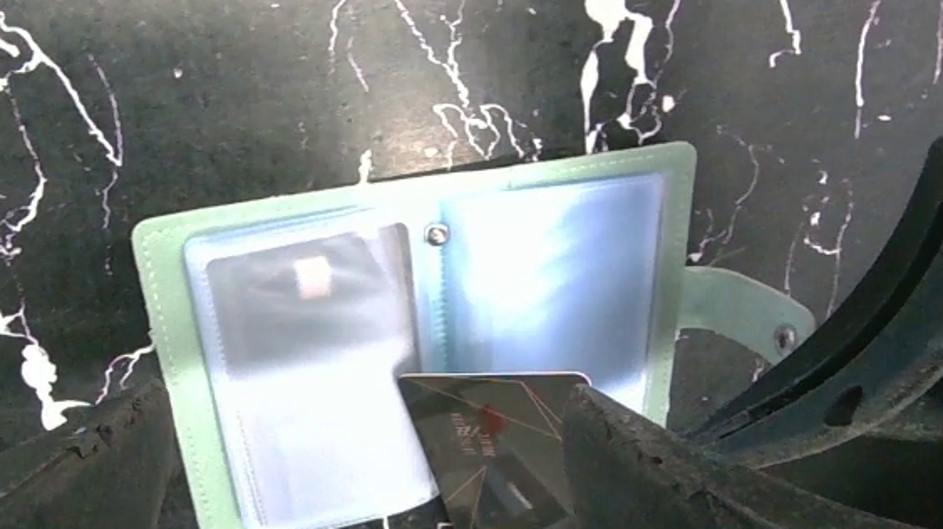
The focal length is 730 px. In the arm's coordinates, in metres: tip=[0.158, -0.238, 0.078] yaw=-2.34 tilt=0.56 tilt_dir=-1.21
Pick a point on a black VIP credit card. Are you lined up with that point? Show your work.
Black VIP credit card: at (484, 416)
Spot straight below the gripper: (318, 312)
Error right in the picture: about 0.041 m
Error up in the picture: about -0.026 m
Picture right, in the arm's axes = (cos(yaw), sin(yaw)) = (cos(-2.34), sin(-2.34)) = (-0.696, -0.718)
Picture up, in the arm's axes = (-sin(yaw), cos(yaw)) = (0.718, -0.696)
Move = error right * picture right + error up * picture up = 0.041 * (-0.696, -0.718) + (-0.026) * (0.718, -0.696) = (-0.047, -0.011) m
New position = tip + move = (0.158, -0.238) + (-0.047, -0.011) = (0.111, -0.249) m
Distance to move = sqrt((-0.047)^2 + (-0.011)^2) = 0.048 m
Lined up (within 0.02 m)? 0.048 >= 0.02, so no
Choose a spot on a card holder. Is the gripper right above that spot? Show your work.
Card holder: at (302, 282)
Spot straight below the gripper: (318, 312)
Error right in the picture: about -0.003 m
Error up in the picture: about 0.009 m
Picture right, in the arm's axes = (cos(yaw), sin(yaw)) = (cos(-2.34), sin(-2.34)) = (-0.696, -0.718)
Picture up, in the arm's axes = (-sin(yaw), cos(yaw)) = (0.718, -0.696)
Move = error right * picture right + error up * picture up = -0.003 * (-0.696, -0.718) + 0.009 * (0.718, -0.696) = (0.009, -0.004) m
New position = tip + move = (0.158, -0.238) + (0.009, -0.004) = (0.167, -0.242) m
Distance to move = sqrt(0.009^2 + (-0.004)^2) = 0.010 m
Lined up (within 0.02 m)? 0.010 < 0.02, so yes
